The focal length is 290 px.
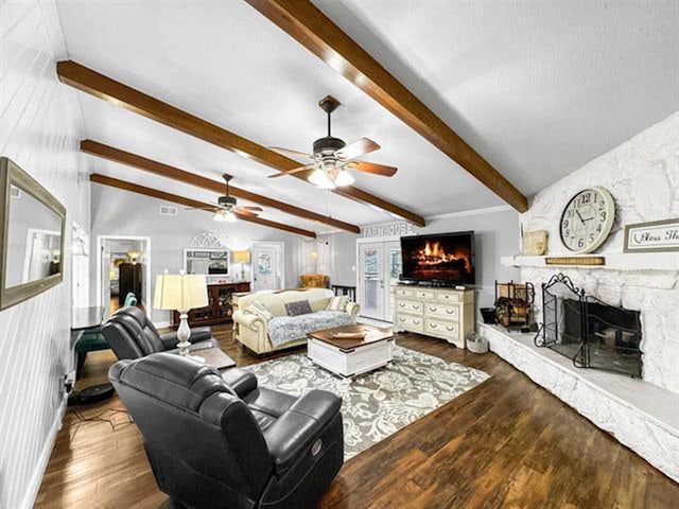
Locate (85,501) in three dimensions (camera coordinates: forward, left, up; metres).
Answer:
(1.86, 1.64, -1.59)

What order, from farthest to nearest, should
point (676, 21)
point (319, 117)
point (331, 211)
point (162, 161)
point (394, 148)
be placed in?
point (331, 211) > point (162, 161) > point (394, 148) > point (319, 117) > point (676, 21)

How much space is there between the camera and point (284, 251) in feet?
28.8

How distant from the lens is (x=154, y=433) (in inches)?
58.6

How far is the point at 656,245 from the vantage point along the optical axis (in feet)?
8.01

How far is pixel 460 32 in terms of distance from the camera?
173 centimetres

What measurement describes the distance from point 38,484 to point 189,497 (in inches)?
50.3

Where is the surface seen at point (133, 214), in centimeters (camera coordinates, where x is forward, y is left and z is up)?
(652, 466, 90)

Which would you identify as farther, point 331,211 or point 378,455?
point 331,211

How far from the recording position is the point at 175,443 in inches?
55.6

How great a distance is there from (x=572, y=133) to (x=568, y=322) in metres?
2.24

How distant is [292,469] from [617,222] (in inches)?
142

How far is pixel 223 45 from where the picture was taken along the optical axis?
2117mm

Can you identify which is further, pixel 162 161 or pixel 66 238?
pixel 162 161

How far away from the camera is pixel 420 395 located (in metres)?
3.25

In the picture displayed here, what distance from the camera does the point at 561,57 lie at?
180 centimetres

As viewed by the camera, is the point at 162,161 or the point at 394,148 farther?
the point at 162,161

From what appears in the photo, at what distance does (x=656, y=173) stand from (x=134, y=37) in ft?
14.2

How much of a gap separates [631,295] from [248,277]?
7.54m

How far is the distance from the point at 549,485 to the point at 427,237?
416 centimetres

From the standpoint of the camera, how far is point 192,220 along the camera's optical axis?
725 centimetres

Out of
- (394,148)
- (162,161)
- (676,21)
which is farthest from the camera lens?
(162,161)

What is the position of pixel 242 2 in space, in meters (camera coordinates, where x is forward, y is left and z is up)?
(1.77, 0.60, 1.55)
